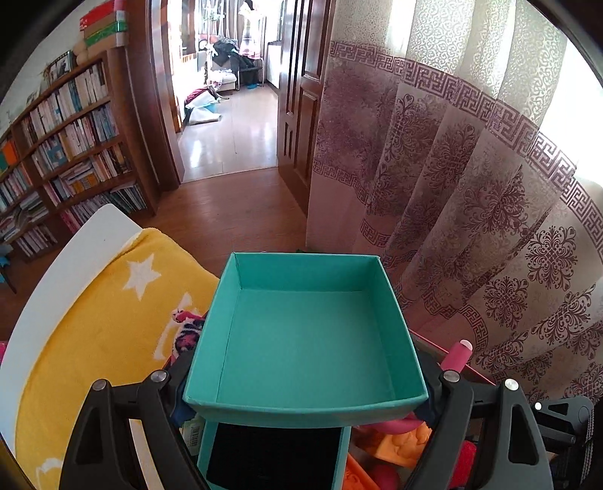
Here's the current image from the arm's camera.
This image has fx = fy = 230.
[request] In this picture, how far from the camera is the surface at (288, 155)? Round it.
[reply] 128 centimeters
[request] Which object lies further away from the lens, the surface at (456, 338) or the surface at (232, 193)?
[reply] the surface at (232, 193)
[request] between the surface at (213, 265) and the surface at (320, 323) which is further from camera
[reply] the surface at (213, 265)
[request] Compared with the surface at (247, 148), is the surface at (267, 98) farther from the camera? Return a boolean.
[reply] true
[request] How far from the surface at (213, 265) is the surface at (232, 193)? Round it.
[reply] 57 centimeters
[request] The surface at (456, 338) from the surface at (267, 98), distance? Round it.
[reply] 366 centimeters
